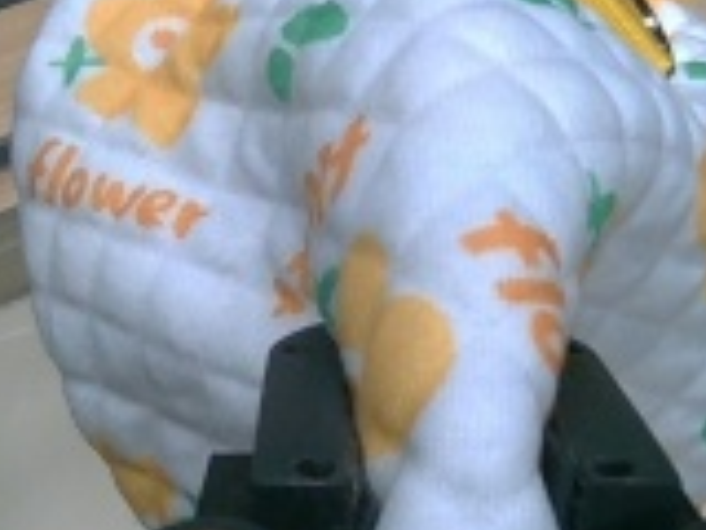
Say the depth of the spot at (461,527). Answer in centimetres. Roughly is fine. approximately 7 cm
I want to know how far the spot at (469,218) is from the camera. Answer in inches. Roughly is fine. approximately 3 in
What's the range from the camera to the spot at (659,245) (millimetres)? approximately 120 mm
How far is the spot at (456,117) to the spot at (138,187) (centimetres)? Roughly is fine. approximately 6 cm
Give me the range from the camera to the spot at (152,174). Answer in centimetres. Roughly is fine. approximately 13 cm
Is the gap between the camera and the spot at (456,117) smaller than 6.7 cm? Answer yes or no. no
